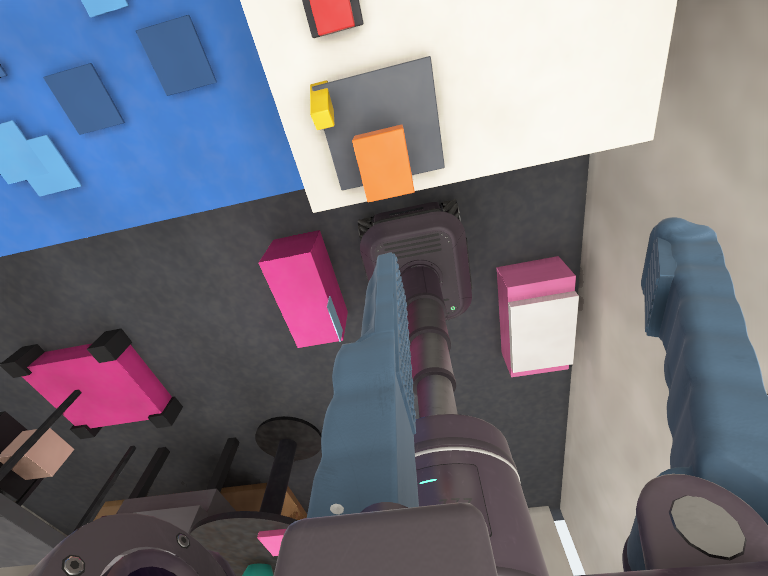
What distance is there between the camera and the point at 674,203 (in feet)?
3.229

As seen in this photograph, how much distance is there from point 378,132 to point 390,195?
0.318 ft

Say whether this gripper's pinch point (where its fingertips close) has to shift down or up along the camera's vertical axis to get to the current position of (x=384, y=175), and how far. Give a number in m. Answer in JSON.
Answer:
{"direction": "up", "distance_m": 0.174}

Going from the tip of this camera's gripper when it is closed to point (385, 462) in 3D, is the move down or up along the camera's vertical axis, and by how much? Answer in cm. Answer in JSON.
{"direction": "down", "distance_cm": 5.0}

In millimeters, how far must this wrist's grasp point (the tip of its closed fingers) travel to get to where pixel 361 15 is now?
505

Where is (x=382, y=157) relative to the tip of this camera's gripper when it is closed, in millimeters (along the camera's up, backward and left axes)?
(197, -349, 13)

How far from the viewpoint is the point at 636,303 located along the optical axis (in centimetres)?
125.5

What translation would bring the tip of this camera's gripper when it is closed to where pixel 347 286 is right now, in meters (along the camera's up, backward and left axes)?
(0.002, -1.524, 0.188)

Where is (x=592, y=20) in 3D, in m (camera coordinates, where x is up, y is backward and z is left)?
(0.396, -0.527, -0.309)

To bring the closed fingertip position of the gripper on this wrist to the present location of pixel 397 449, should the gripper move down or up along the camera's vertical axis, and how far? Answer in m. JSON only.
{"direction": "down", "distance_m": 0.049}

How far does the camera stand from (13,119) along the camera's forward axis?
0.864 m

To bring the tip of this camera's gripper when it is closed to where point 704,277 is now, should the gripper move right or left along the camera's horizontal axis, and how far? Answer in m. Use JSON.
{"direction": "right", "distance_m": 0.103}

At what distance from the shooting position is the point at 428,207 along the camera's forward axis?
140.2 centimetres

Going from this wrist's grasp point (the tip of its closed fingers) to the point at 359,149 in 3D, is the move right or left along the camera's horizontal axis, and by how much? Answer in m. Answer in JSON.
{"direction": "left", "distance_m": 0.048}

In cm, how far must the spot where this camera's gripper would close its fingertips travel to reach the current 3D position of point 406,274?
120.4

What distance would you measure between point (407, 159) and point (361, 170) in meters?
0.074

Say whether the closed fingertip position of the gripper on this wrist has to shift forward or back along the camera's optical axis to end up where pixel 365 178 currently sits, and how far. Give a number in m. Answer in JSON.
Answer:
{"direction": "forward", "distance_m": 0.367}

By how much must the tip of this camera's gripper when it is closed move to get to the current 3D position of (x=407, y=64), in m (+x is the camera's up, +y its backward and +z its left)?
(0.336, -0.340, -0.026)

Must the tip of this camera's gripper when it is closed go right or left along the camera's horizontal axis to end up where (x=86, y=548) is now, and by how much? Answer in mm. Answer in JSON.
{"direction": "left", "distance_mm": 57}
